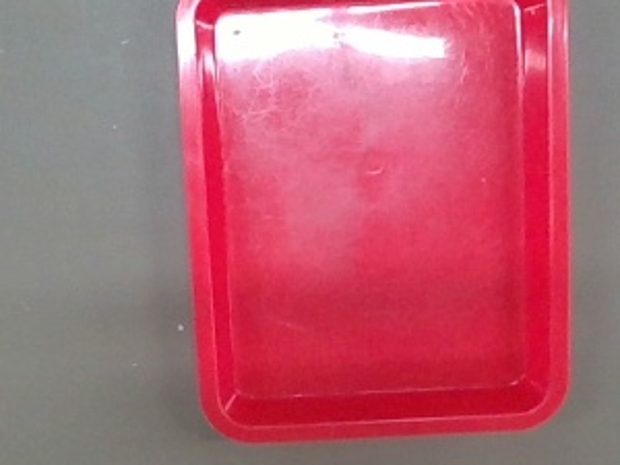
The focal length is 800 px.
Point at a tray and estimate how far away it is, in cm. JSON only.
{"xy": [375, 102], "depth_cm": 57.2}
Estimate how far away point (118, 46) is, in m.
0.567
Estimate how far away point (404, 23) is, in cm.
56.5
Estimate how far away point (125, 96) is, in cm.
57.2
